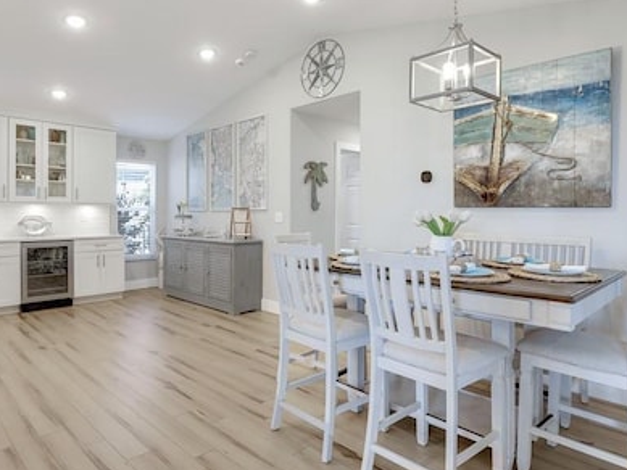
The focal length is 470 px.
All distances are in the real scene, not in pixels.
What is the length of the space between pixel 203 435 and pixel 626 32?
347 cm

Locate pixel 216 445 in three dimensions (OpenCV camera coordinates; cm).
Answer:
(-51, 107, 245)

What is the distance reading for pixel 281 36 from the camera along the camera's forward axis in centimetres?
442

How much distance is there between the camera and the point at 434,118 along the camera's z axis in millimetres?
3844

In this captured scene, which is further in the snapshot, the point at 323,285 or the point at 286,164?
the point at 286,164

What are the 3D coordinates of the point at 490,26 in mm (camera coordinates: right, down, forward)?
(1315, -1571, 3543)

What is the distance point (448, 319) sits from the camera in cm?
189

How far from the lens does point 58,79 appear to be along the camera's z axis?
15.3 ft

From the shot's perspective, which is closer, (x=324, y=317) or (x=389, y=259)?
(x=389, y=259)

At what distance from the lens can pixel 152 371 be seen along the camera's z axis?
3444 millimetres

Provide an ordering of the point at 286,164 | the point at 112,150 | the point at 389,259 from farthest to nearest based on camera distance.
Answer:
1. the point at 112,150
2. the point at 286,164
3. the point at 389,259

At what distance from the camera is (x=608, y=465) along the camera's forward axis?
7.97ft

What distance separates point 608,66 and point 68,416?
12.8 ft

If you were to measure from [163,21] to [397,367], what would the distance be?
3406 millimetres

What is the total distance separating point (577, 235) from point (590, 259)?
0.18 m

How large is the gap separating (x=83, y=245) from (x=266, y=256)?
2284 millimetres

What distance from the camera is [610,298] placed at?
257 centimetres

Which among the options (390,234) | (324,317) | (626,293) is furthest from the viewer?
(390,234)

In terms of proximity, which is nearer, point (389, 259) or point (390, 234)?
point (389, 259)

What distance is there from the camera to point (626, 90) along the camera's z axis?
9.99ft

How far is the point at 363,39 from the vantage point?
431 cm

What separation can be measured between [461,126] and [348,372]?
206 centimetres

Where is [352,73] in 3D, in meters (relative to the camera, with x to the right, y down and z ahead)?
(0.35, -1.54, 4.40)
